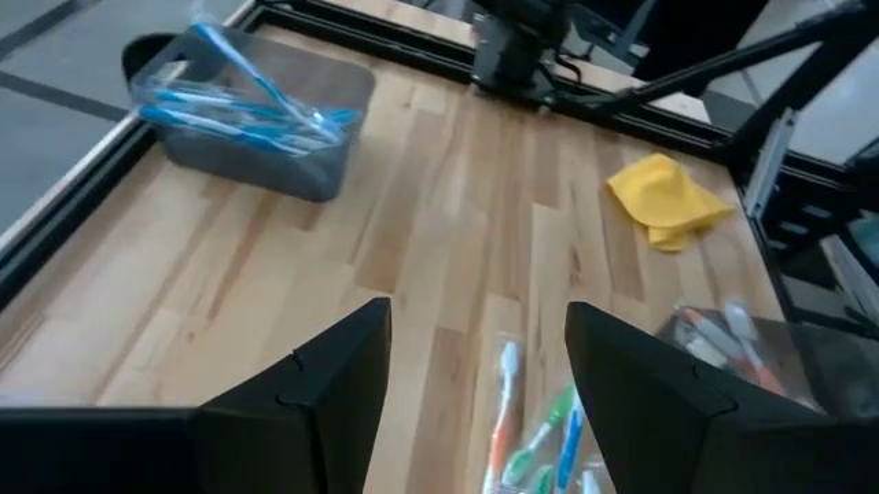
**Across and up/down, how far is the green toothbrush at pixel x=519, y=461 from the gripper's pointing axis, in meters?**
0.050 m right and 0.218 m down.

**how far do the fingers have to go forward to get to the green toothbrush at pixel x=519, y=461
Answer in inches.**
~6.8 in.

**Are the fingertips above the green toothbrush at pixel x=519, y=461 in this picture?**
Yes.

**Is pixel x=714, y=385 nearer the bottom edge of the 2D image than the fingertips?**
Yes.

